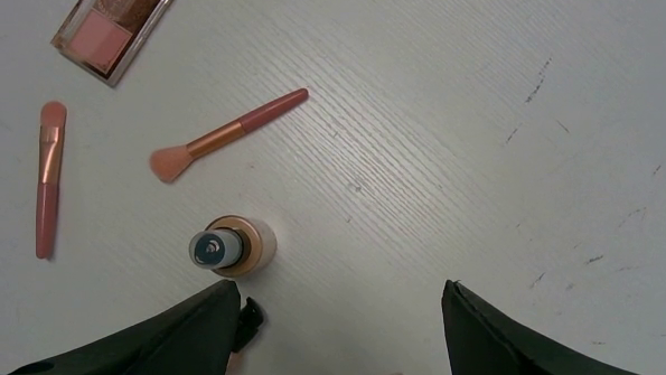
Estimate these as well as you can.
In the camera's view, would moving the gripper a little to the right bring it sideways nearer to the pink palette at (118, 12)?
No.
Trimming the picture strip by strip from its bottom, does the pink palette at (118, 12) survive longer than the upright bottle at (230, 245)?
Yes.
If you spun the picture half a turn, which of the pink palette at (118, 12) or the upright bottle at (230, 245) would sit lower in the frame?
The pink palette.
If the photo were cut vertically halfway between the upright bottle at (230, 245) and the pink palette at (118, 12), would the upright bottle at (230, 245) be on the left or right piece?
Right.
